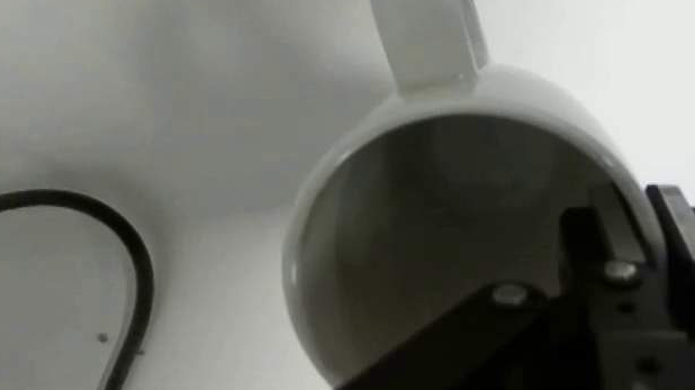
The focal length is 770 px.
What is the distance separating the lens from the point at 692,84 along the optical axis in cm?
25.4

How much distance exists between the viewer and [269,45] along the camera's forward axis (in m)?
0.30

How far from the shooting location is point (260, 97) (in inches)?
12.19

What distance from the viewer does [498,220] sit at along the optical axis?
220 mm

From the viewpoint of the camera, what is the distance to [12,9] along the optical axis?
329 mm

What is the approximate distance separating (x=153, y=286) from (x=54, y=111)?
8.3cm

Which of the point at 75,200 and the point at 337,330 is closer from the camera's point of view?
the point at 337,330

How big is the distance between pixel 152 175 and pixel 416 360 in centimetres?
24.7

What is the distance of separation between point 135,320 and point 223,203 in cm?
6.9

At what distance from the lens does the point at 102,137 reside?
337mm

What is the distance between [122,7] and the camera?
31.4 cm

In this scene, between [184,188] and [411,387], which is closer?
[411,387]

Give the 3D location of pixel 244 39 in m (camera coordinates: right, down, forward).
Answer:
(-0.038, -0.060, 0.304)

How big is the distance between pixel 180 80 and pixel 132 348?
0.12 meters

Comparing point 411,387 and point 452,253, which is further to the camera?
point 452,253

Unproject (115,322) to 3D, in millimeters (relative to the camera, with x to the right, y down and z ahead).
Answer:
(-99, 55, 367)

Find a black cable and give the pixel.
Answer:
(141,278)

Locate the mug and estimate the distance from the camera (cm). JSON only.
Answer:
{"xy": [452, 211], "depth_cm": 22.0}

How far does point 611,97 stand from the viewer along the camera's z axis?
26.5 cm
